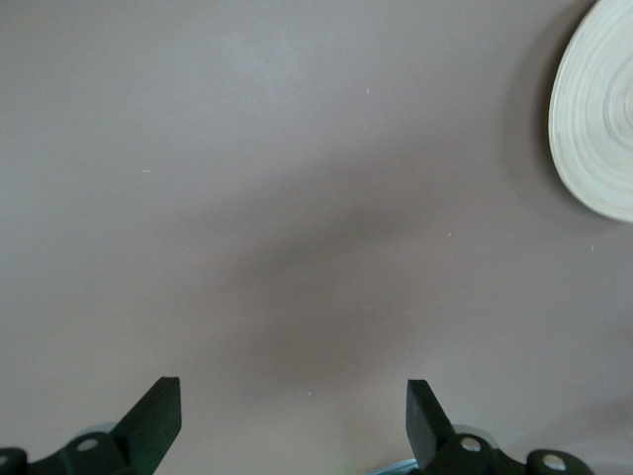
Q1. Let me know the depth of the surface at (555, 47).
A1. ~0.446 m

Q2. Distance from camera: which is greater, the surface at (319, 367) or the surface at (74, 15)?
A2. the surface at (319, 367)

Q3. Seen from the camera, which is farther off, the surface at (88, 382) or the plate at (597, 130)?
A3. the surface at (88, 382)

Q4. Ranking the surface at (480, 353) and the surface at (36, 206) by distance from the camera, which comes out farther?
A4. the surface at (480, 353)

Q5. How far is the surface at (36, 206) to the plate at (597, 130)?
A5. ~0.687 m

